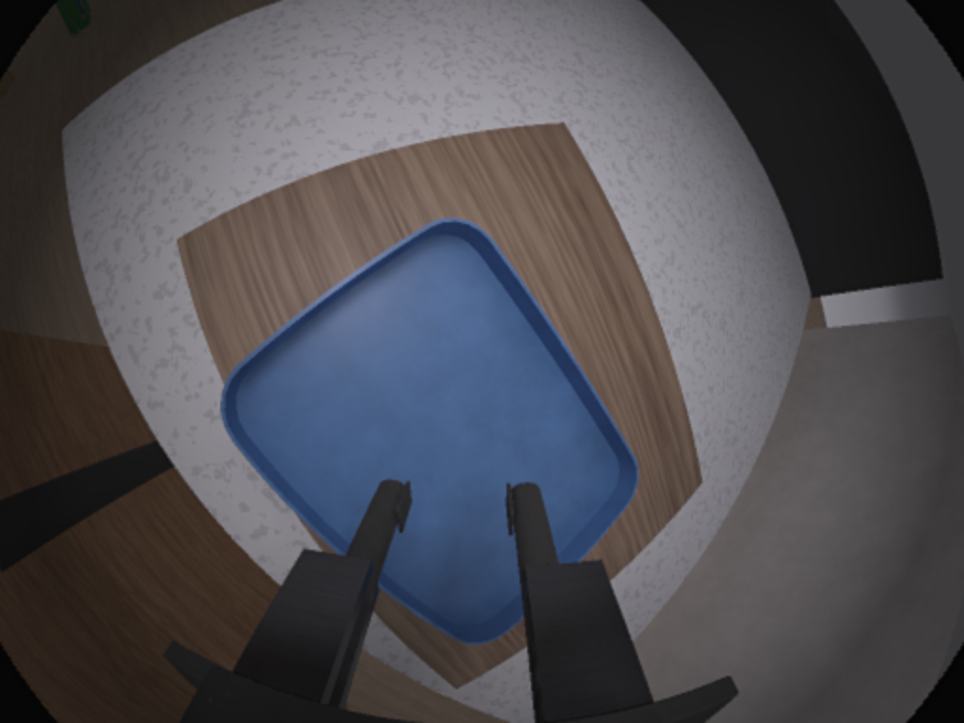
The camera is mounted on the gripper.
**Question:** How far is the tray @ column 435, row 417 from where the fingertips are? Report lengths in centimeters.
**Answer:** 11.1

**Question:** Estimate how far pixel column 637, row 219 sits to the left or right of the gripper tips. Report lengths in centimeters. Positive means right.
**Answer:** 18.2

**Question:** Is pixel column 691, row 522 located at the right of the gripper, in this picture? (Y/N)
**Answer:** Y

